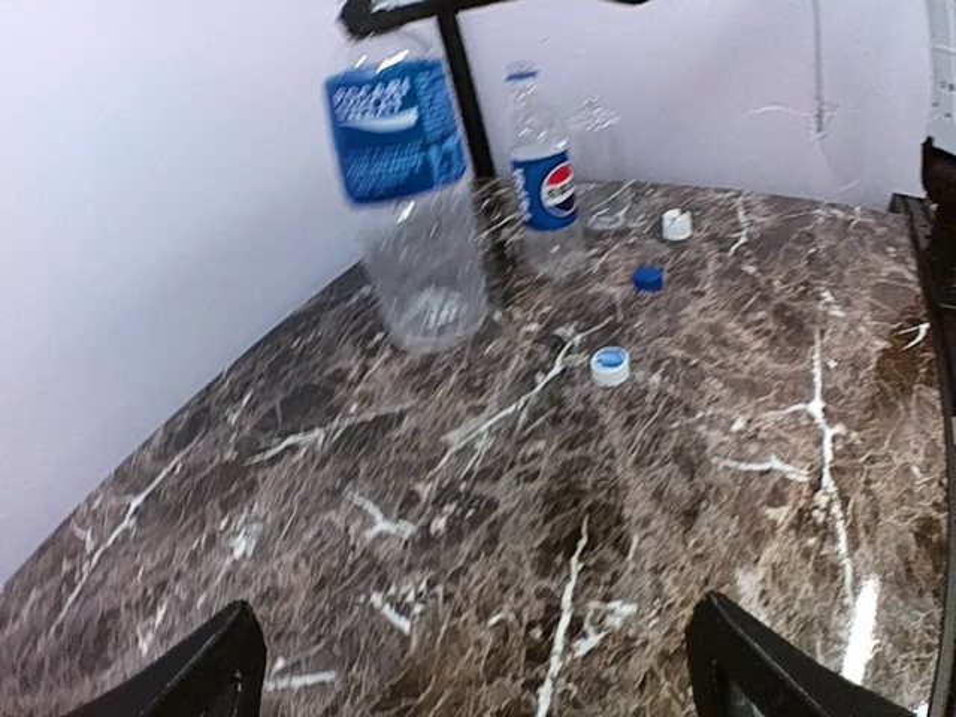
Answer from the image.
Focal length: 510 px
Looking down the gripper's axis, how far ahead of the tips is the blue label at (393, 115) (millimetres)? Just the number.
181
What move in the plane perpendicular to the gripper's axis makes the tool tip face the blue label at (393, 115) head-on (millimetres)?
37 left, 101 up
